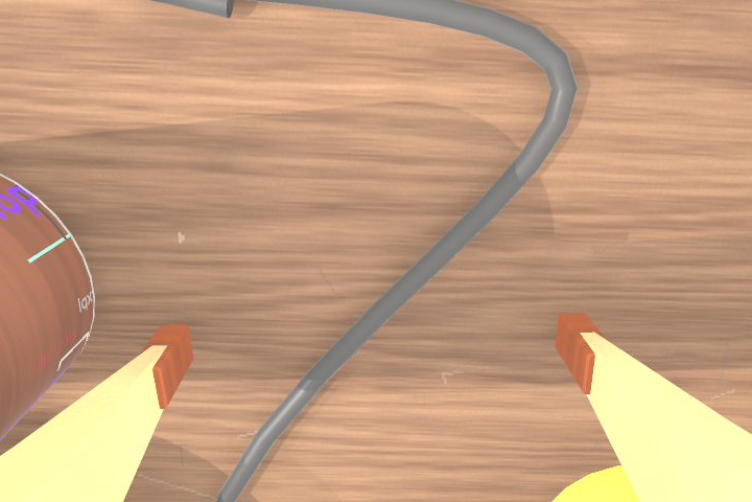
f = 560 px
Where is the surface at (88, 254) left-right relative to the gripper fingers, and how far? left: 3 inches
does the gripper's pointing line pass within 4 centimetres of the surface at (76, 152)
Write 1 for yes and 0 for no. 0
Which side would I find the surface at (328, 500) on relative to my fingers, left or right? left
